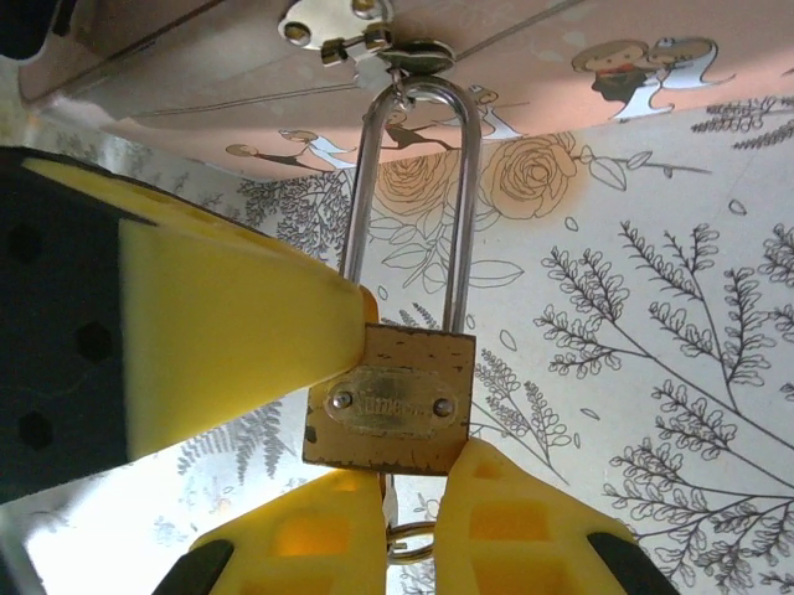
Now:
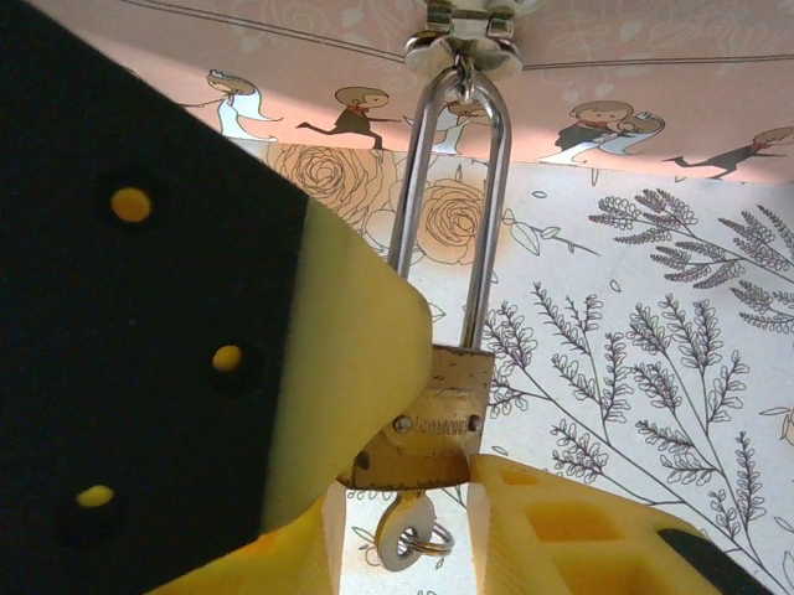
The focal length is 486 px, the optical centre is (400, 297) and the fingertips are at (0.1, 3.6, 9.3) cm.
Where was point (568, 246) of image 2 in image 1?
[665, 170]
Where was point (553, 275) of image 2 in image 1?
[645, 210]
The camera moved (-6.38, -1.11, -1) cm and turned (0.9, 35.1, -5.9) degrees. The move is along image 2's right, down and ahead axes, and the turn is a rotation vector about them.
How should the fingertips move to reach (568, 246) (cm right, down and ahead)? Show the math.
Match in image 1: (665, 170)
Lens distortion: small
Corrected for the turn = (665, 170) rotated by (-0.9, -35.1, 5.9) degrees = (354, 203)
Disparity in x = 354 − 568 = -214 px
Pixels from centre = 354 − 400 = -46 px
Depth = (focal length × move right − pixels from centre × move ahead) ÷ disparity = (486 × (-6.38) − (-46) × (-1)) ÷ (-214) = (-3100.68 − 46) ÷ (-214) = -3146.68 ÷ (-214) = 14.7 cm
Right of the camera = (x − centre x) × depth ÷ focal length = (568 − 400) × 14.7 ÷ 486 = 5.1 cm
Down from the camera = (y − centre y) × depth ÷ focal length = (246 − 297) × 14.7 ÷ 486 = -1.5 cm
Offset = (right, down, depth) − fingertips = (5.1, -1.5, 14.7) − (0.1, 3.6, 9.3) = (5.0, -5.1, 5.4) cm
Between the fingers? no
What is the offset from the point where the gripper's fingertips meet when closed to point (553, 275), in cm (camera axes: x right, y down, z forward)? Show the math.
Match in image 1: (645, 210)
Lens distortion: small
Corrected for the turn = (645, 210) rotated by (-0.9, -35.1, 5.9) degrees = (335, 235)
Disparity in x = 335 − 553 = -218 px
Pixels from centre = 335 − 400 = -65 px
Depth = (focal length × move right − pixels from centre × move ahead) ÷ disparity = (486 × (-6.38) − (-65) × (-1)) ÷ (-218) = (-3100.68 − 65) ÷ (-218) = -3165.68 ÷ (-218) = 14.5 cm
Right of the camera = (x − centre x) × depth ÷ focal length = (553 − 400) × 14.5 ÷ 486 = 4.6 cm
Down from the camera = (y − centre y) × depth ÷ focal length = (275 − 297) × 14.5 ÷ 486 = -0.7 cm
Offset = (right, down, depth) − fingertips = (4.6, -0.7, 14.5) − (0.1, 3.6, 9.3) = (4.5, -4.3, 5.2) cm
Between the fingers? no
